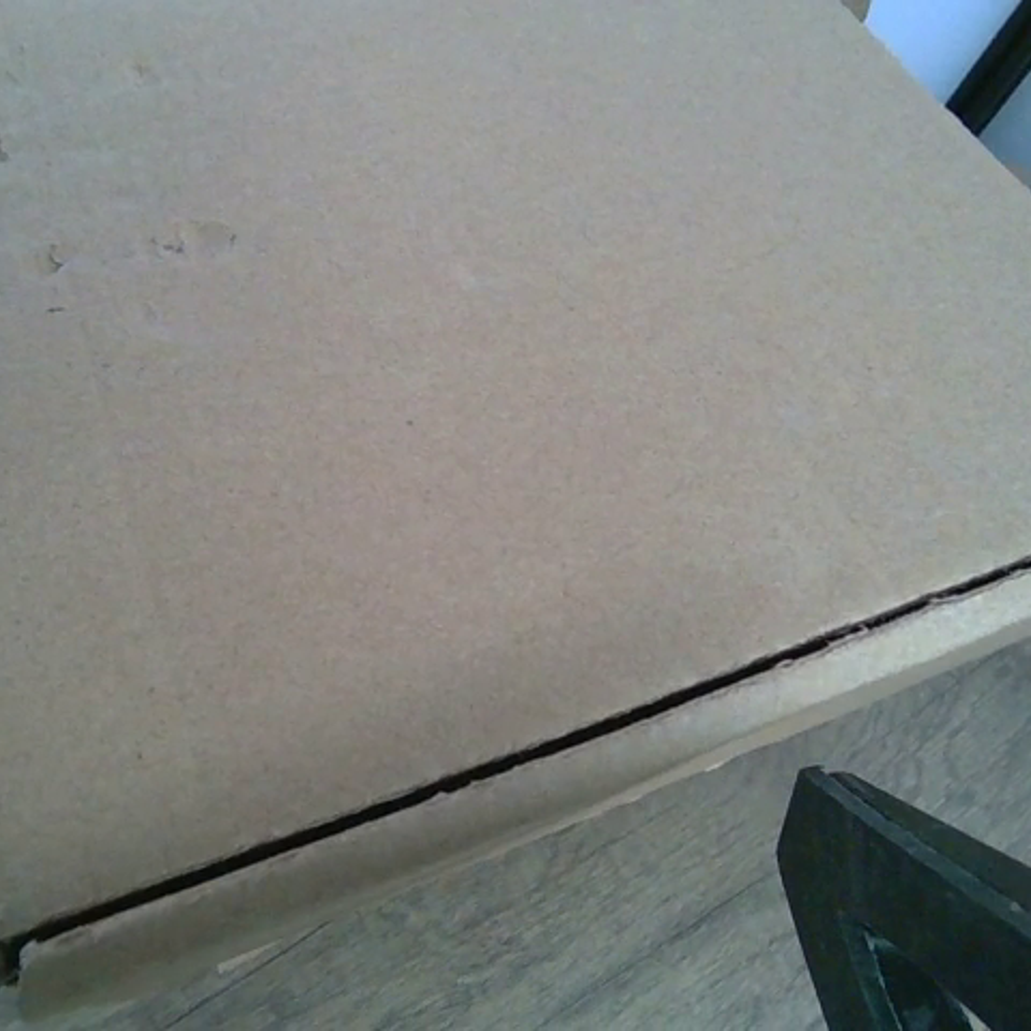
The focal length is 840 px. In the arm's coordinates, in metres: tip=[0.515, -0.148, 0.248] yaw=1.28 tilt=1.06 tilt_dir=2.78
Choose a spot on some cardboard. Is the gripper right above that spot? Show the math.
Cardboard: at (456, 413)
Where the gripper would land: (400, 829)
Gap right in the image ≈ 0.004 m
Gap up in the image ≈ 0.044 m
Image right, in the arm's axes = (cos(yaw), sin(yaw)) = (cos(1.28), sin(1.28)) = (0.287, 0.958)
Image up, in the arm's axes = (-sin(yaw), cos(yaw)) = (-0.958, 0.287)
Move = gap right × image right + gap up × image up = 0.004 × (0.287, 0.958) + 0.044 × (-0.958, 0.287) = (-0.041, 0.016) m
Goal = tip + move = (0.515, -0.148) + (-0.041, 0.016) = (0.474, -0.132) m
Length of the move = √((-0.041)² + 0.016²) = 0.044 m
Lined up (within 0.02 m)? 0.044 ≥ 0.02, so no
